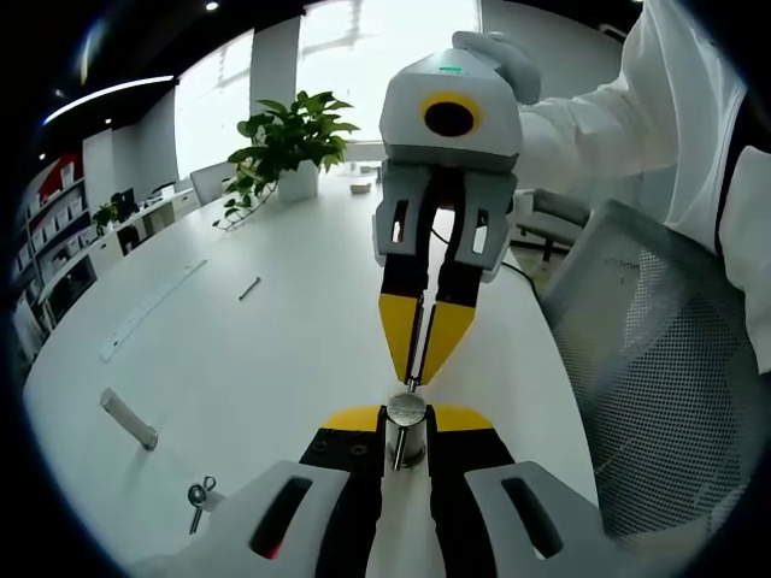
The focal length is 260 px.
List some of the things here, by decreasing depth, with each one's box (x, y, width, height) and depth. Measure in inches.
grey mesh chair: [190, 161, 45, 44]; 43.0 in
green potted plant: [224, 92, 134, 134]; 22.9 in

